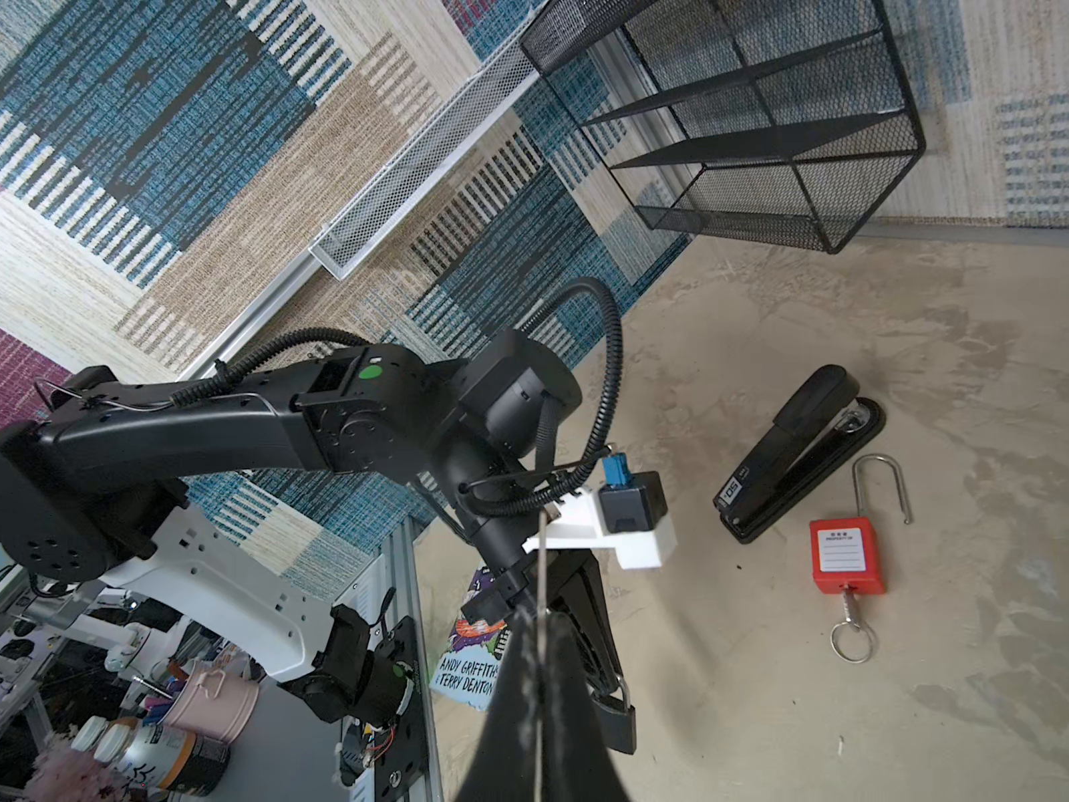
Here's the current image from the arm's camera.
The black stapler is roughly 6.1 centimetres across.
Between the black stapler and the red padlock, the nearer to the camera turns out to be the red padlock.
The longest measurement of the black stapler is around 14.7 centimetres.
